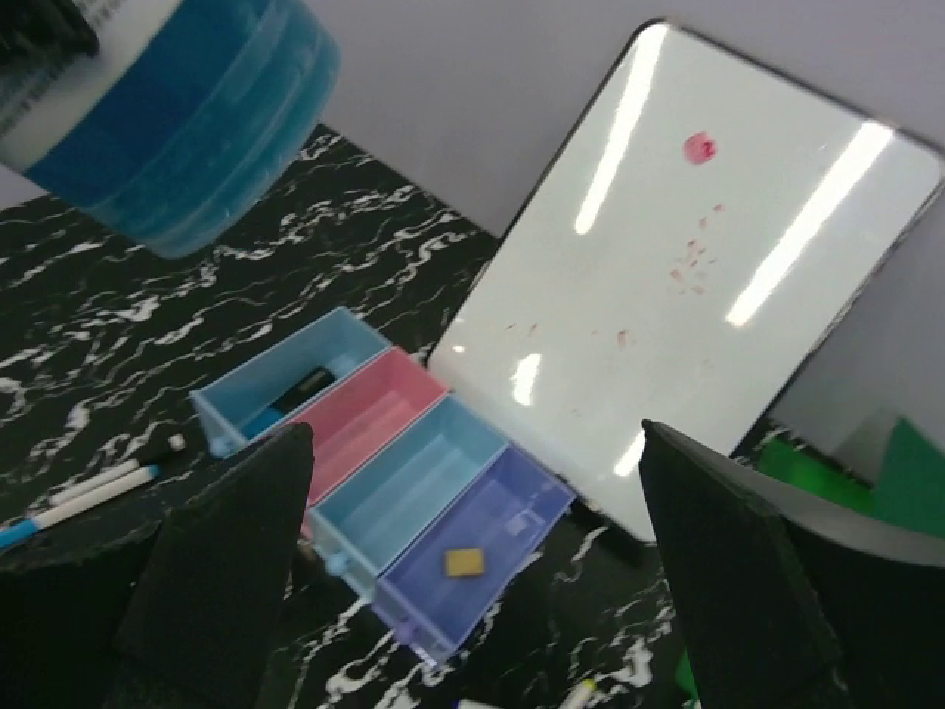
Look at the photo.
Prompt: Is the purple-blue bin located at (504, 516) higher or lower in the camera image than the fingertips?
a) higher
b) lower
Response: b)

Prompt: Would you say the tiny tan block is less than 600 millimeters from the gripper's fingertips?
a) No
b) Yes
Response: b)

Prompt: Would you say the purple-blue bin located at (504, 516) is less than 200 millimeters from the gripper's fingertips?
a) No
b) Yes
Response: a)

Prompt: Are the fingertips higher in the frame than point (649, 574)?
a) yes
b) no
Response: a)

